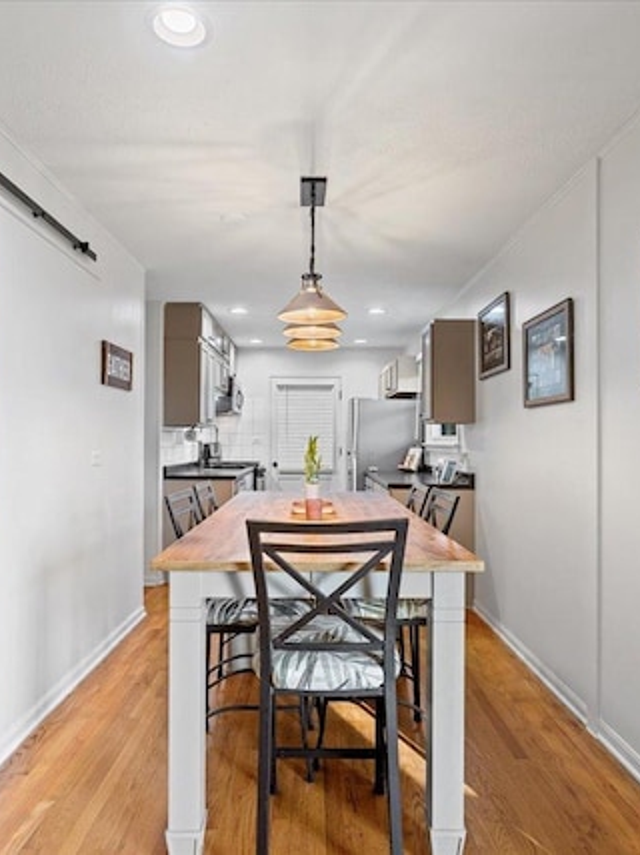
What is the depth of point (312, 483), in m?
2.689
